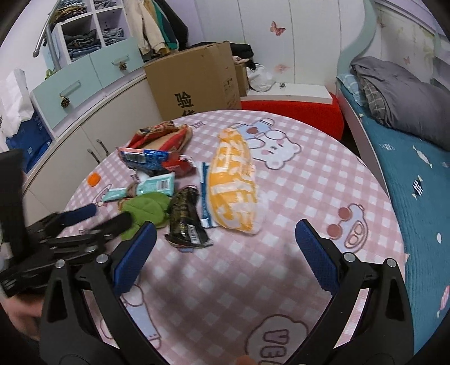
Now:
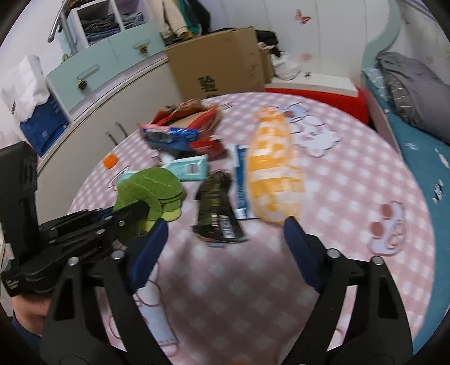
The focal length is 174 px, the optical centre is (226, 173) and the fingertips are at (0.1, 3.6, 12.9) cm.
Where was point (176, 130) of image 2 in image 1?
[149, 152]
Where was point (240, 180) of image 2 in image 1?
[204, 194]
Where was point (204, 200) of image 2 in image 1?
[175, 212]
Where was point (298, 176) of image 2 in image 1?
[251, 188]
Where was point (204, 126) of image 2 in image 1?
[174, 147]
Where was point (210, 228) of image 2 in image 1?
[180, 236]
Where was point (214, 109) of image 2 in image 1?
[184, 129]
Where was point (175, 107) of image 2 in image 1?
[148, 130]
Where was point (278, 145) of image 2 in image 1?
[234, 162]
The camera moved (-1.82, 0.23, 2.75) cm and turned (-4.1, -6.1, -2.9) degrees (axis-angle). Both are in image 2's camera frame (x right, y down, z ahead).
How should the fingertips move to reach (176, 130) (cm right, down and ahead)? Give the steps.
In image 1: (149, 152)
Lens distortion: small
Without the rotation = (149, 152) rotated by (4.1, 6.1, 2.9) degrees = (171, 137)
Shift in y = 137 - 130 = 7 px, too small to triangulate
Depth ≈ 18.7 cm
Right of the camera ≈ -5.7 cm
Down from the camera ≈ -4.9 cm
Offset = (right, down, depth) - fingertips = (-5.7, -4.9, 18.7) - (0.1, 3.6, 12.9) = (-5.8, -8.5, 5.8) cm
If I closed now, would that point be between the fingertips? no
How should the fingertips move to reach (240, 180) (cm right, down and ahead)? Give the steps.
In image 1: (204, 194)
Lens distortion: small
Without the rotation = (204, 194) rotated by (4.1, 6.1, 2.9) degrees = (222, 181)
Shift in x = 222 - 240 = -18 px
Pixels from centre = 222 - 226 = -4 px
Depth = (focal length × move right - pixels from centre × move ahead) / shift = (174 × (-1.82) - (-4) × 2.75) / (-18) = (-316.68 - (-11)) / (-18) = -305.68 / (-18) = 17.0 cm
Right of the camera = (x - centre x) × depth / focal length = (240 - 226) × 17.0 / 174 = 1.4 cm
Down from the camera = (y - centre y) × depth / focal length = (180 - 173) × 17.0 / 174 = 0.7 cm
Offset = (right, down, depth) - fingertips = (1.4, 0.7, 17.0) - (0.1, 3.6, 12.9) = (1.3, -2.9, 4.1) cm
If I closed now, would that point be between the fingertips? no
